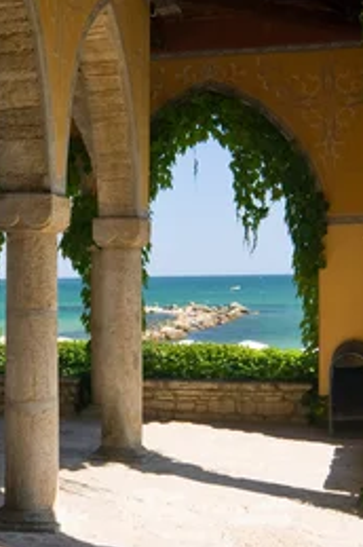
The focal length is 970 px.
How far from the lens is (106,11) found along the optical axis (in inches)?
346

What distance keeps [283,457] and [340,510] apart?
7.92 feet

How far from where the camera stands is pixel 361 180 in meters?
12.5

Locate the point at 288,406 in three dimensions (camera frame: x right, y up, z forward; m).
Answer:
(1.41, -1.76, 12.93)

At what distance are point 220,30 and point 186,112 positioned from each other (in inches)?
44.5

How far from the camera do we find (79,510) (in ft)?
25.3

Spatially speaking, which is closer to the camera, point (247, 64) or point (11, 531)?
point (11, 531)

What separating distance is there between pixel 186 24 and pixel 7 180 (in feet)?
20.4

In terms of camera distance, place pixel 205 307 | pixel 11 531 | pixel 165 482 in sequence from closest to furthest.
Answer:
pixel 11 531
pixel 165 482
pixel 205 307

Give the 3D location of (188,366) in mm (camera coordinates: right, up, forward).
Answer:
(99, -1305, 13623)

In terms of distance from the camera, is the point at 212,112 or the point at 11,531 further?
the point at 212,112

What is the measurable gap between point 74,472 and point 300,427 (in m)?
4.22

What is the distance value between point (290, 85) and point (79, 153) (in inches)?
118

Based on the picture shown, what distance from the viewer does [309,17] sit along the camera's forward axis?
11778 mm

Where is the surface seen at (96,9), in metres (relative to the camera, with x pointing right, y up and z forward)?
(-0.74, 2.28, 8.42)

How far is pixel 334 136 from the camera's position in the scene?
12.5 metres

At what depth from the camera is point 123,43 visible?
9289 millimetres

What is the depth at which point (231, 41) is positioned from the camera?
12.6 m

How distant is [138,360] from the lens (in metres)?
9.97

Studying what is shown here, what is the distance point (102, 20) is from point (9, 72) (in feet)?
7.12

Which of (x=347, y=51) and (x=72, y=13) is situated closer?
(x=72, y=13)

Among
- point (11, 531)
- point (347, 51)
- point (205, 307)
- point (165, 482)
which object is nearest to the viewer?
point (11, 531)

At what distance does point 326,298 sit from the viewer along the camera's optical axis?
12.5m
